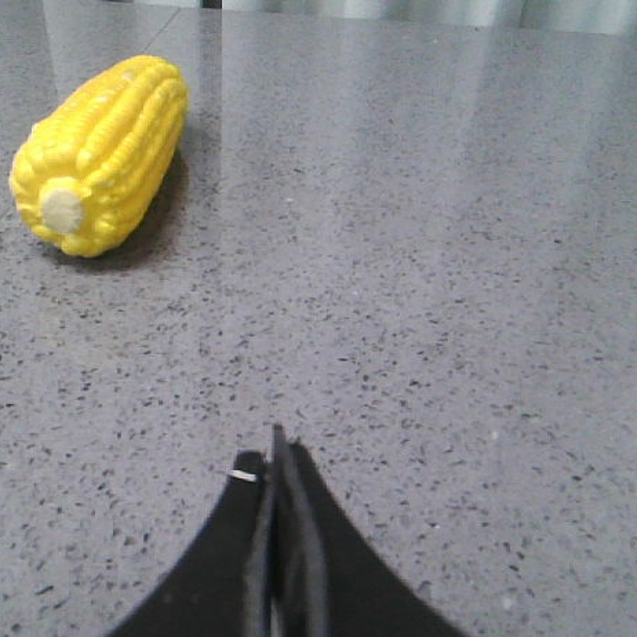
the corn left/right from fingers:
left 6 cm
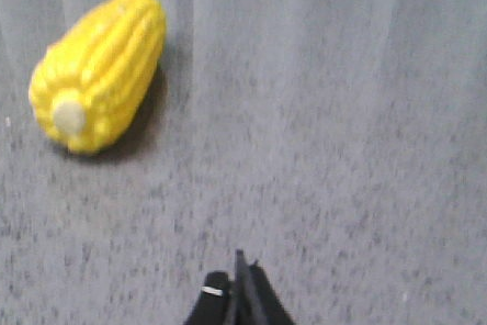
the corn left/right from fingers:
left 6 cm
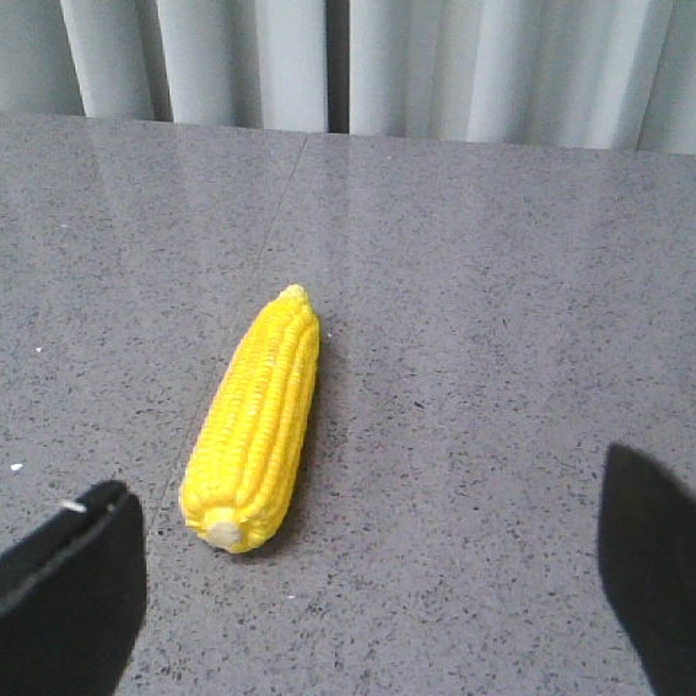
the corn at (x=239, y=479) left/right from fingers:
left 6 cm
